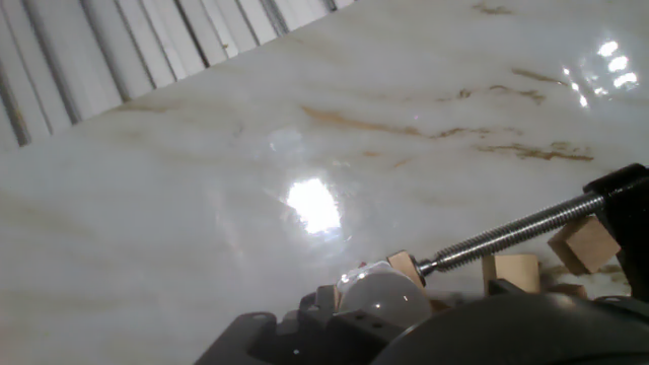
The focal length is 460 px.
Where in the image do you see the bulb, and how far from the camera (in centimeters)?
(383, 295), 24.0 centimeters

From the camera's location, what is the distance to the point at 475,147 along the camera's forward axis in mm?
360

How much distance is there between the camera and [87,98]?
36.8 centimetres

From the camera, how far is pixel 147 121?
36.5 cm

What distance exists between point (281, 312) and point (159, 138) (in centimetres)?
16.6

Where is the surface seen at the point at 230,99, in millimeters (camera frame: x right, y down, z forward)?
(-80, -68, 368)

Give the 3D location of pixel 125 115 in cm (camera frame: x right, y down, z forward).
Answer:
(-16.3, -5.5, 36.6)

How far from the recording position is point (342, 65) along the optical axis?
1.219ft

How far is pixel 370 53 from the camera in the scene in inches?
14.69

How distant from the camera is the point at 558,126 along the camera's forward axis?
36.2 centimetres

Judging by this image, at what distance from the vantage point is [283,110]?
36.6 centimetres

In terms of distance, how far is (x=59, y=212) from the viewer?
1.160 ft

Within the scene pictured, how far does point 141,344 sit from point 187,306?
42 millimetres

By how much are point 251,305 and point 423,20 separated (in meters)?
0.264

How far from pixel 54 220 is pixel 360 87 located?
259 mm

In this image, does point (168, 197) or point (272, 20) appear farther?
point (272, 20)
